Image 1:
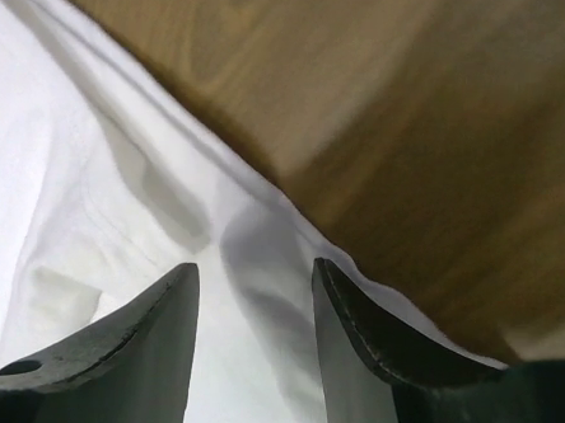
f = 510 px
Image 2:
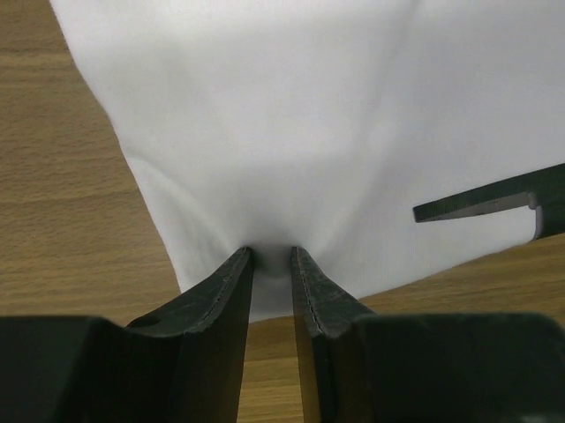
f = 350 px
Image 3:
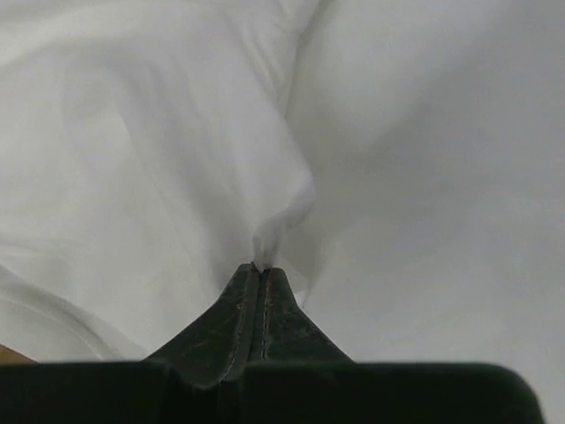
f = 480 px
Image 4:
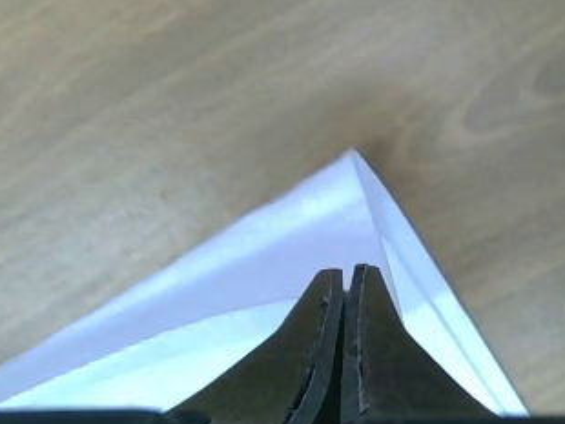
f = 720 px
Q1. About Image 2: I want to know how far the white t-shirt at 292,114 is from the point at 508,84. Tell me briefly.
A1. Somewhere around 83 millimetres.

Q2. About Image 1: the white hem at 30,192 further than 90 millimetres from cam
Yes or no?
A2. yes

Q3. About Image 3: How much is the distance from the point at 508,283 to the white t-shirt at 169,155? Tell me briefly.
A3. approx 135 millimetres

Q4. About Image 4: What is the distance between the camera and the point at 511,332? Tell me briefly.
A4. Depth: 243 millimetres.

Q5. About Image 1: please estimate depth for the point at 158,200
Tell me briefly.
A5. Around 168 millimetres.

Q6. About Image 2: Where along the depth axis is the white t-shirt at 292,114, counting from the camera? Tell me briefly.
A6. Close to 132 millimetres.

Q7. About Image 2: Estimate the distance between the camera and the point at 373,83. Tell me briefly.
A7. The camera is 127 millimetres from the point at 373,83.

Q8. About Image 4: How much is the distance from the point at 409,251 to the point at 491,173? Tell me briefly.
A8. Looks like 39 millimetres.

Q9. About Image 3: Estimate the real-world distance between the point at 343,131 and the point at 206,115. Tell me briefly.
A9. About 51 millimetres.

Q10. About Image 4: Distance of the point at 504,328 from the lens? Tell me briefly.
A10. The camera is 243 millimetres from the point at 504,328.

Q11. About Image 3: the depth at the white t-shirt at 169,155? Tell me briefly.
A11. About 184 millimetres.

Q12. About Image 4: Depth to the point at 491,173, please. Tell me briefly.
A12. The camera is 238 millimetres from the point at 491,173.

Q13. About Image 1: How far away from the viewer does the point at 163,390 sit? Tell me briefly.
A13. It's about 99 millimetres away.

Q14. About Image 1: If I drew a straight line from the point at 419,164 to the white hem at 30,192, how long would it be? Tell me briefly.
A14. About 162 millimetres.

